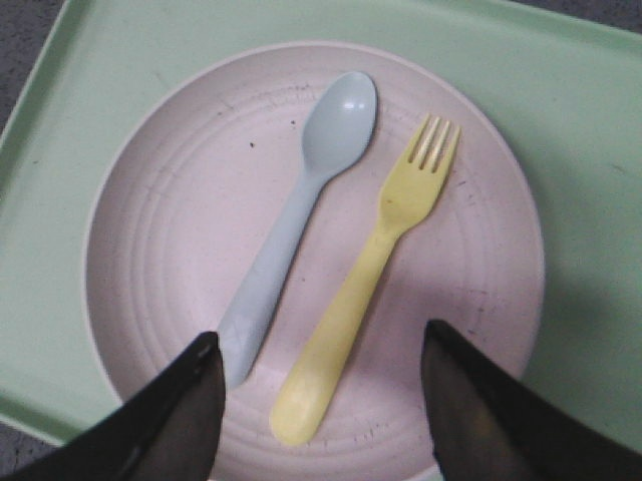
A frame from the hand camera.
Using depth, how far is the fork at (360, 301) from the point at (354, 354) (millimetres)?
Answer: 25 millimetres.
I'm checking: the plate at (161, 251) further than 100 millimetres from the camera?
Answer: Yes.
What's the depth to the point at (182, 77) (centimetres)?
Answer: 25.5 centimetres.
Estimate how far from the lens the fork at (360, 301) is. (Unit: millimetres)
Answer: 218 millimetres.
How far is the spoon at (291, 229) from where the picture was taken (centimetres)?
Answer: 22.6 centimetres.
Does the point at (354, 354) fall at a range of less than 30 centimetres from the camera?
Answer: Yes.
